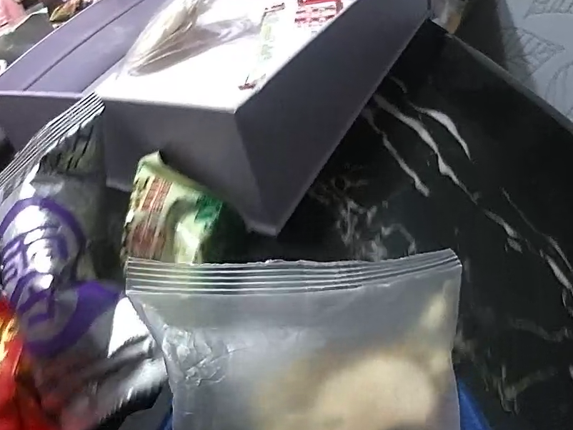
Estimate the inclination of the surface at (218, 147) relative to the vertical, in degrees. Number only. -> 2
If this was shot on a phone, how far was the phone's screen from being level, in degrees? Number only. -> 43
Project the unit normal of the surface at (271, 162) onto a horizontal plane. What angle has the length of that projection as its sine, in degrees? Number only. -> 89
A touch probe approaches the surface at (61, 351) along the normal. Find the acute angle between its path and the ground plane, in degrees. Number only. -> 28
